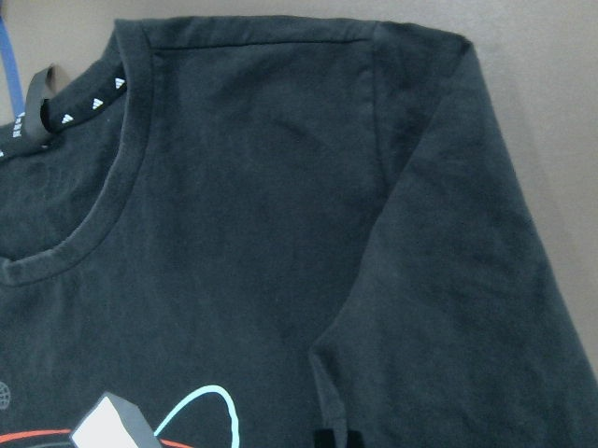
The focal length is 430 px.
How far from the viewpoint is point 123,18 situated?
254mm

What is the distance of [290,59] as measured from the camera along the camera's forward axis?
224mm

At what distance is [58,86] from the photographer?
0.871 ft

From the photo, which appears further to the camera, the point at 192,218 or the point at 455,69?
the point at 192,218

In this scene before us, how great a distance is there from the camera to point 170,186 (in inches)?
9.44

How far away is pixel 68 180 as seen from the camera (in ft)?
0.85

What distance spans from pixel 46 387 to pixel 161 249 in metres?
0.12

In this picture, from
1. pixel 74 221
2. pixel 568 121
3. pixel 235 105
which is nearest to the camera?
pixel 568 121

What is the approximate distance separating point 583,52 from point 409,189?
95mm

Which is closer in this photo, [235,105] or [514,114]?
[514,114]

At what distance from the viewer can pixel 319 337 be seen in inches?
8.27

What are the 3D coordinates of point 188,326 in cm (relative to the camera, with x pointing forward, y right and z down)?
(23.6, -6.1, 5.7)

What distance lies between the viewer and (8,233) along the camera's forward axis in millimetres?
270

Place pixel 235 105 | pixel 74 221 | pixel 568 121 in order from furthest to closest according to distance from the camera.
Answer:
pixel 74 221 → pixel 235 105 → pixel 568 121

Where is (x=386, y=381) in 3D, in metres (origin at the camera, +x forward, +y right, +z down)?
(0.196, 0.039, 0.072)

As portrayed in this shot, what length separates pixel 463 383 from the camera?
0.619 ft

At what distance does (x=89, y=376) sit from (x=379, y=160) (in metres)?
0.21

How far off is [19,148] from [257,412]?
213 millimetres

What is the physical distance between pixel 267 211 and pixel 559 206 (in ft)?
0.44

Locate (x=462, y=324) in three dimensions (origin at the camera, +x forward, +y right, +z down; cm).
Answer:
(19.0, 7.1, 4.5)

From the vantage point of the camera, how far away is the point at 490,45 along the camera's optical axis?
199 millimetres

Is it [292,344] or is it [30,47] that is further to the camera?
[30,47]

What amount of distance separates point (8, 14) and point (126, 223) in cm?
16.4
